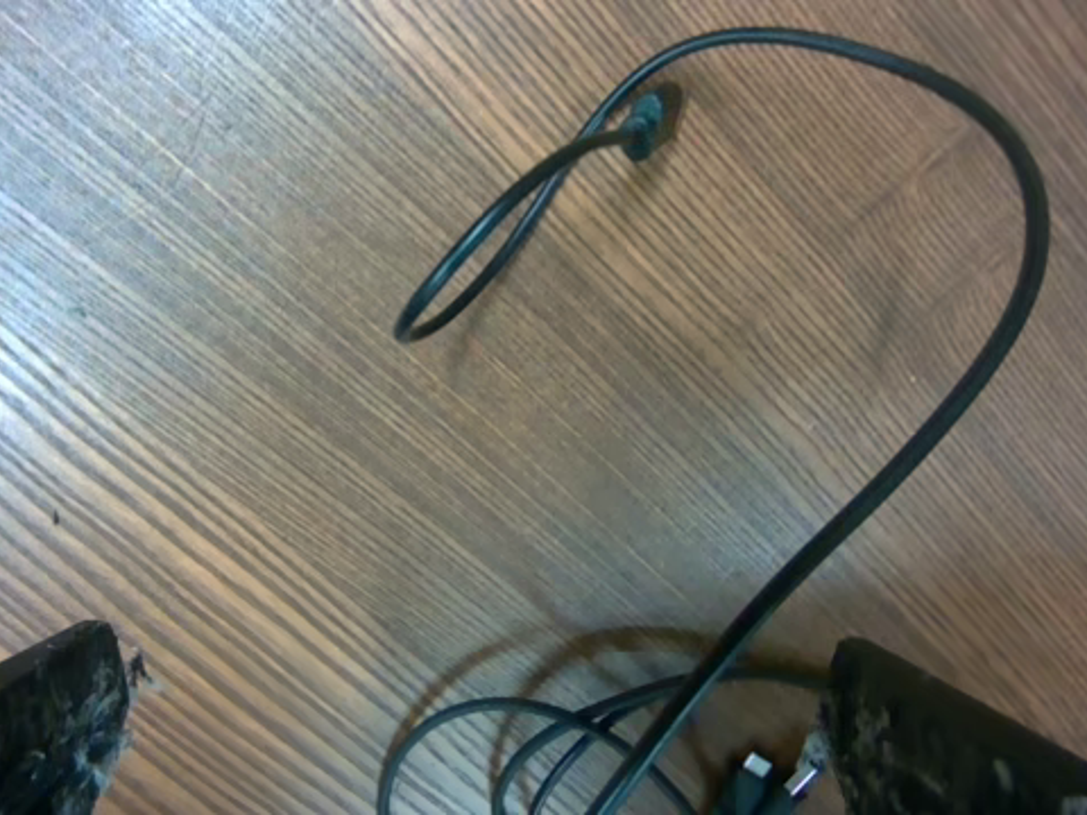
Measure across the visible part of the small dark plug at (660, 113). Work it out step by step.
Physical span ~ 2.1 cm
Opposite edges: (623, 150), (683, 91)
Span in the image = sqrt((683 - 623)**2 + (150 - 91)**2) = 84 px
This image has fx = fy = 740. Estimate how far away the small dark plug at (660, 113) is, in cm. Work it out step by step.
Depth = focal length * physical span / span in the image = 740 * 2.1 / 84 = 18.5 cm
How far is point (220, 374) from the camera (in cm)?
20.5
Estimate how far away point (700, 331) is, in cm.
21.0
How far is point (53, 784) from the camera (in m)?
0.082
